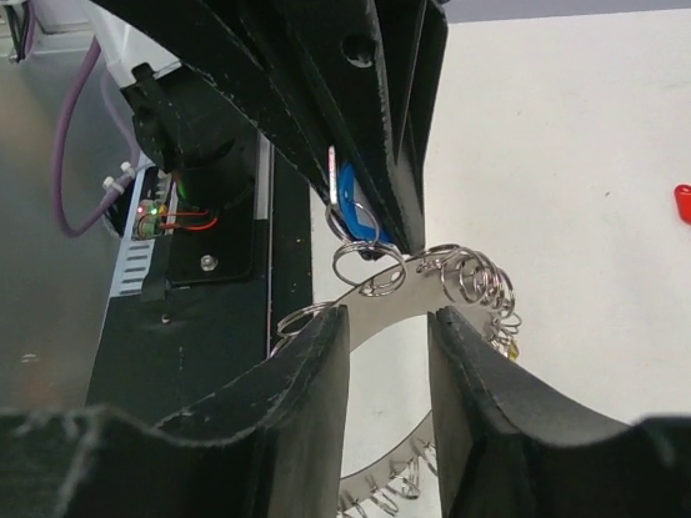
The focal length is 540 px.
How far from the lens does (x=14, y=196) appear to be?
53.4cm

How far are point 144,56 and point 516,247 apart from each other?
0.32 metres

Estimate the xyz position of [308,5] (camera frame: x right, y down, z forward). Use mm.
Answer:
(-8, -53, 113)

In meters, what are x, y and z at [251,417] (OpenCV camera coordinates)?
(-0.013, 0.022, 0.077)

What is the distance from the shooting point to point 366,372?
0.40 m

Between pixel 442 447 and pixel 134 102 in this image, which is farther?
pixel 134 102

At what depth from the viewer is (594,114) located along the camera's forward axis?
540 millimetres

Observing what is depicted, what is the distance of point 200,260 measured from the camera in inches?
18.22

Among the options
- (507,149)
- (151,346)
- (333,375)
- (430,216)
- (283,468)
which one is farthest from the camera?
(507,149)

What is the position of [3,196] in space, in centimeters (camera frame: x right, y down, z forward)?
(-32.1, -5.9, 53.5)

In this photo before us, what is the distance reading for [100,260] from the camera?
0.48 metres

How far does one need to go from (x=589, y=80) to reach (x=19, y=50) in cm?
66.0

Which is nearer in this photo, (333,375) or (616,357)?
(333,375)

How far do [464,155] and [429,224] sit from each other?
3.69 inches

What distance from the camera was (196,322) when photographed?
0.43 metres

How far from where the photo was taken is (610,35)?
618mm

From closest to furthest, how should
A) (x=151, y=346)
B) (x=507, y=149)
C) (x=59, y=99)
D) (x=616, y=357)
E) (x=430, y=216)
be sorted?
(x=616, y=357) → (x=151, y=346) → (x=430, y=216) → (x=507, y=149) → (x=59, y=99)

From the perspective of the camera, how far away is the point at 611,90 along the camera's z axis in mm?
560

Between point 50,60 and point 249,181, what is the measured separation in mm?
343

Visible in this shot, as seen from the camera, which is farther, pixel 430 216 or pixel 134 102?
pixel 430 216

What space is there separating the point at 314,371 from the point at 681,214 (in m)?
0.47

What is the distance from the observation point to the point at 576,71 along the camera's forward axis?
583 mm

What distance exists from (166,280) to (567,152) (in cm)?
38.8
